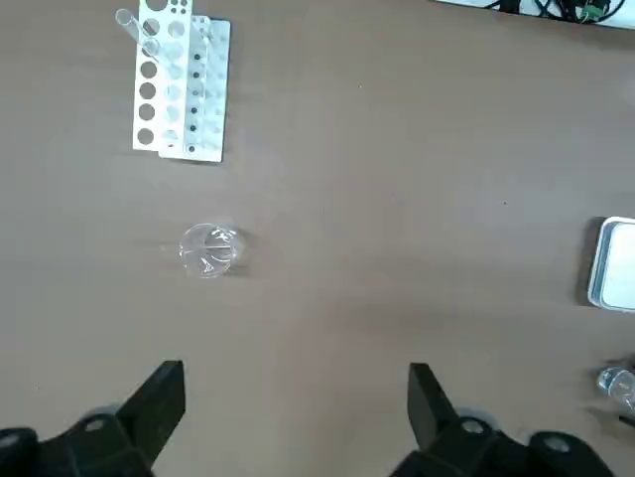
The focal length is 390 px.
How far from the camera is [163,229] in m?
0.630

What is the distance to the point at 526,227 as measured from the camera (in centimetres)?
63.5

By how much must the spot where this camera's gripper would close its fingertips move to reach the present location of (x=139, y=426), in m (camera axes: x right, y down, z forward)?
(-0.043, 0.001, -0.048)

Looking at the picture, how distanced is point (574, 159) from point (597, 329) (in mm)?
291

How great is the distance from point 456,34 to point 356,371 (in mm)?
573

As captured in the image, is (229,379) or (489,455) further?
(229,379)

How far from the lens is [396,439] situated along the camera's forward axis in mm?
664

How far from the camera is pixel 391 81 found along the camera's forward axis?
0.613 m

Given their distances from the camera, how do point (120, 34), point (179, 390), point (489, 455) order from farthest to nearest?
point (120, 34)
point (179, 390)
point (489, 455)

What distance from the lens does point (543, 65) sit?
613 mm

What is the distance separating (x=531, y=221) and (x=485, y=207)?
0.265 ft

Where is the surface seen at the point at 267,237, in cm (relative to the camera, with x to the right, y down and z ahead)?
(-8.5, -1.2, 63.3)

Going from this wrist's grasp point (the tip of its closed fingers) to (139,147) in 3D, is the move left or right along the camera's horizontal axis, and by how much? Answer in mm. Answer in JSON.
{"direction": "left", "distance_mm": 239}

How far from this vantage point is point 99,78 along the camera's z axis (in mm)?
610

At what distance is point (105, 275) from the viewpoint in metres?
0.636

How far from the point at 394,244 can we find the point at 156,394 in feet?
1.799

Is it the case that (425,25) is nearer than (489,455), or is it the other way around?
(489,455)

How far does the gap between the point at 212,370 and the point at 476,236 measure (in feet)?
1.627

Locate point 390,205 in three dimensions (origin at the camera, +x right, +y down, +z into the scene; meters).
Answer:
(0.116, -0.063, 0.630)

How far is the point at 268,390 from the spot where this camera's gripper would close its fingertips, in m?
0.542

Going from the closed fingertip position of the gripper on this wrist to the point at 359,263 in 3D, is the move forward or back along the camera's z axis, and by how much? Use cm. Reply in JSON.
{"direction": "forward", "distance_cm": 48.2}

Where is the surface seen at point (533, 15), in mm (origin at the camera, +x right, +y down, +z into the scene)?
(340, -363, 606)

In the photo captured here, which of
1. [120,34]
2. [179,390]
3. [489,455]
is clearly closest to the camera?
[489,455]

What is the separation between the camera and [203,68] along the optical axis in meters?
0.599

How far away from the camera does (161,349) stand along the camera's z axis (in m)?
0.647

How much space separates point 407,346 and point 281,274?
24.4cm

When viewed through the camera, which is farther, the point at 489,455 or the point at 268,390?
the point at 268,390
